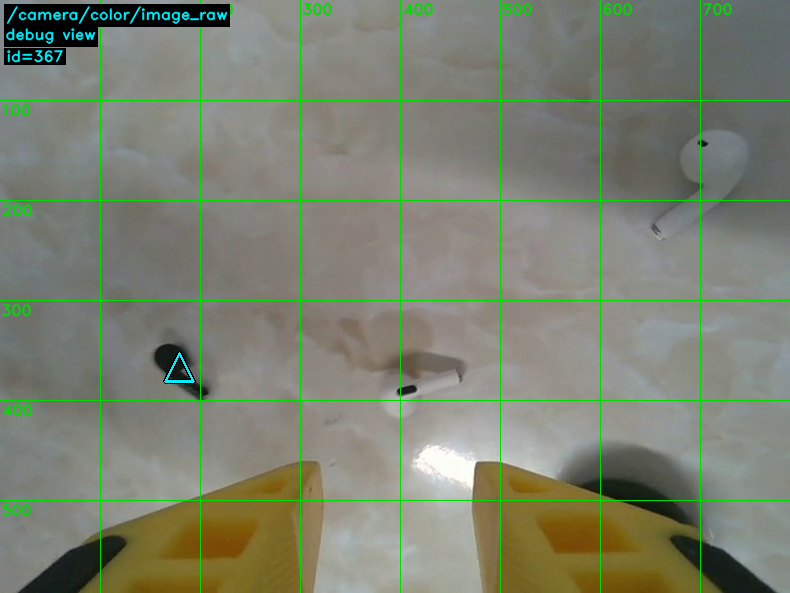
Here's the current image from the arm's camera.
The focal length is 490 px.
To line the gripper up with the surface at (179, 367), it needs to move 4.0 inches left.
